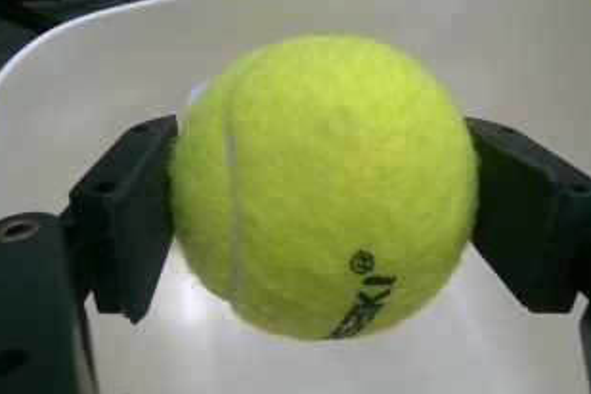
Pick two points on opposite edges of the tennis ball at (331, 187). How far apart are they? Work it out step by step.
Physical size ≈ 6.9 cm
Edges: (171, 187), (477, 187)
Apparent size = 477 - 171 = 306 px
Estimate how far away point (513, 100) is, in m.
0.16
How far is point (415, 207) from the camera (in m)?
0.08
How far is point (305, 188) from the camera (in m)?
0.08
